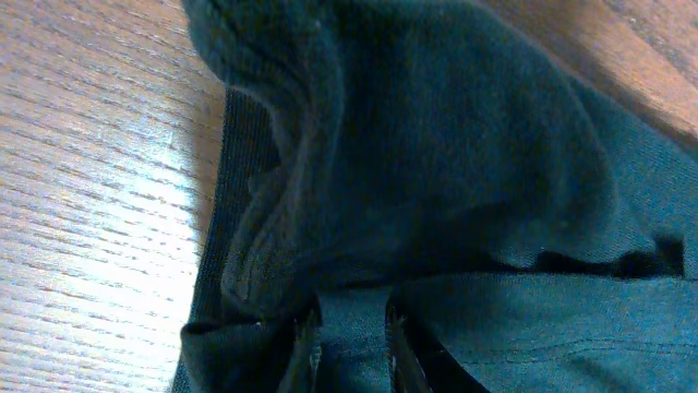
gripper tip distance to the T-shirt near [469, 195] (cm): 5
